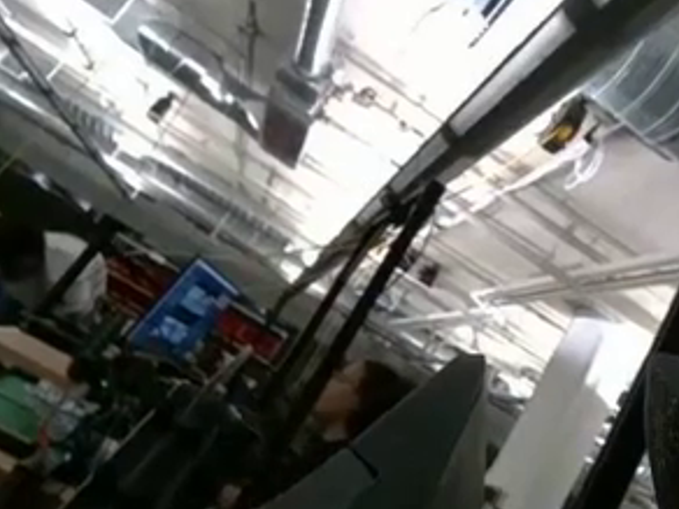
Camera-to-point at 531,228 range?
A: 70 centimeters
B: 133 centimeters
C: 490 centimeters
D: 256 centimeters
C
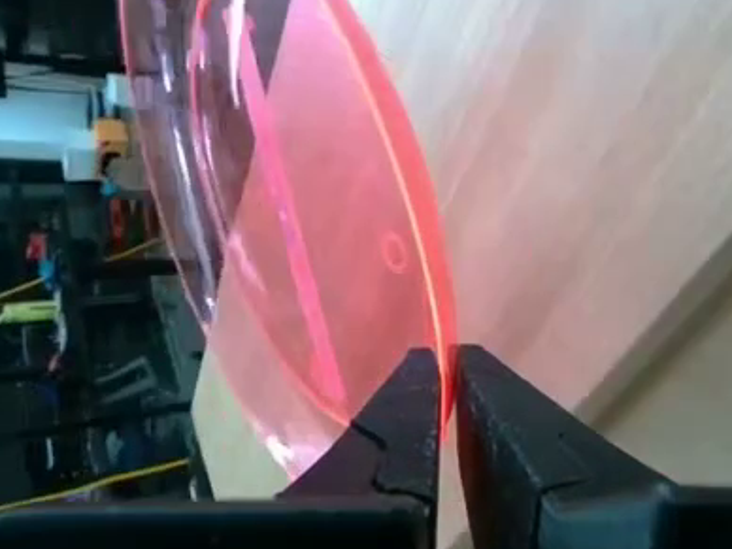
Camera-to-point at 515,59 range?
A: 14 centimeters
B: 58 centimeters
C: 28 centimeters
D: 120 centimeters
A
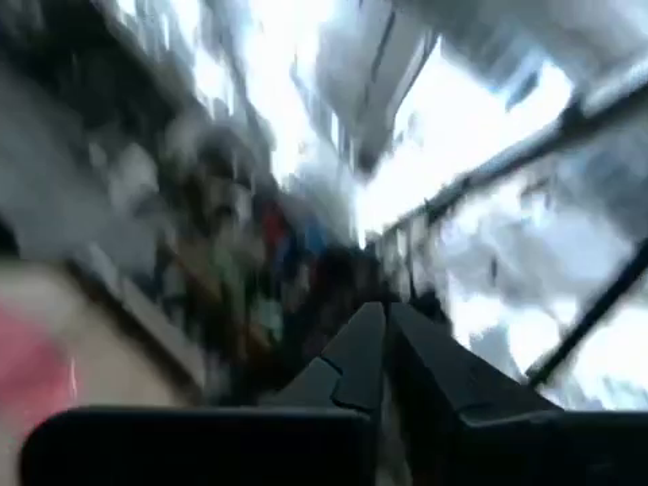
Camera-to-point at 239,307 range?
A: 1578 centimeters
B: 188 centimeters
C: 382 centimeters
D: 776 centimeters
B
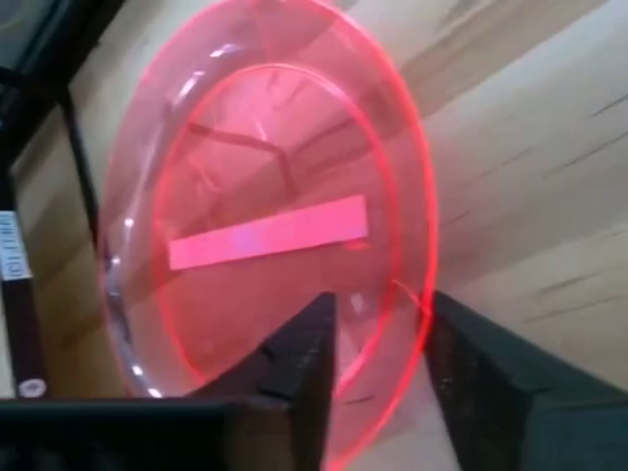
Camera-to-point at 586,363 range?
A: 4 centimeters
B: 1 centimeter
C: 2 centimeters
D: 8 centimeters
D
